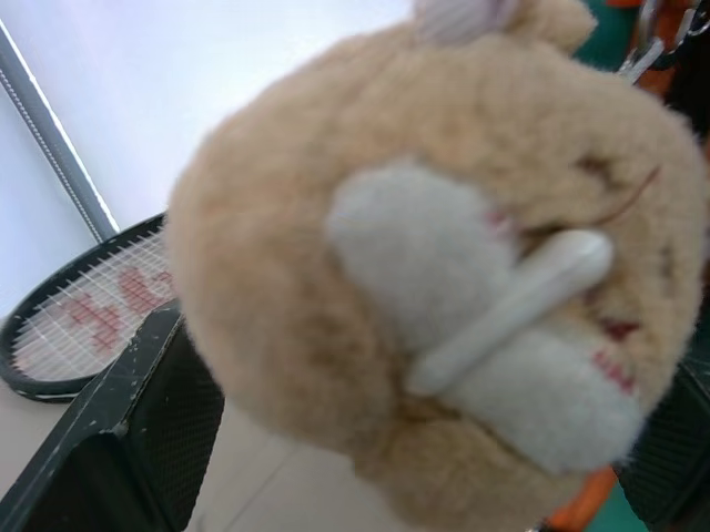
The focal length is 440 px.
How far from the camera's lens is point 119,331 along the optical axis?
0.42 meters

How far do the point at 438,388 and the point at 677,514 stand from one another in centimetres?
4.7

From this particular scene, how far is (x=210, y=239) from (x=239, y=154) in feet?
0.04

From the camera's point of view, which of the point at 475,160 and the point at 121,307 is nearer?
the point at 475,160

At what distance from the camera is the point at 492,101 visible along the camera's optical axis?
58mm

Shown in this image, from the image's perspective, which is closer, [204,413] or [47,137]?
[204,413]

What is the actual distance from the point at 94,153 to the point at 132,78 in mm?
148

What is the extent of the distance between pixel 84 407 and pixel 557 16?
0.295 feet

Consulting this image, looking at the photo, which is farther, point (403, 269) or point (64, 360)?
point (64, 360)

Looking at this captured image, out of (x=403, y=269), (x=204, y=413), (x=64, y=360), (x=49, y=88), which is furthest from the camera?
(x=49, y=88)

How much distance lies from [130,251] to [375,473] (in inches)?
22.29

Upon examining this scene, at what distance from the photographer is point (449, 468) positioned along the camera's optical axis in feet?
0.20

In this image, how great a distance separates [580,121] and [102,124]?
879mm

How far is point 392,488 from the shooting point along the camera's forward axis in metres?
0.06

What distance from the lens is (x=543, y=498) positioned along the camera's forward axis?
0.206 ft

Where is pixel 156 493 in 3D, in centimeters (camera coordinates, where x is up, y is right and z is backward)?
(-3.4, -2.9, -6.4)

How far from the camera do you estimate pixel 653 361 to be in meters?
0.06

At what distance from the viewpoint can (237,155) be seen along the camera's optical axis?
60 millimetres

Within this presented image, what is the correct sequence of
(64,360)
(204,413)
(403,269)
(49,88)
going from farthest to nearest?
1. (49,88)
2. (64,360)
3. (204,413)
4. (403,269)

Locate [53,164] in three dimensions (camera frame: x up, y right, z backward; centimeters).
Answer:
(17.5, -51.3, -73.1)

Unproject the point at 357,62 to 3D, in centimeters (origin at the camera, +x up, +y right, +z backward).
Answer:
(3.0, 0.0, -6.3)

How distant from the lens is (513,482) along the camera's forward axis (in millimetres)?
61

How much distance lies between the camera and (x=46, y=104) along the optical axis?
2.424ft
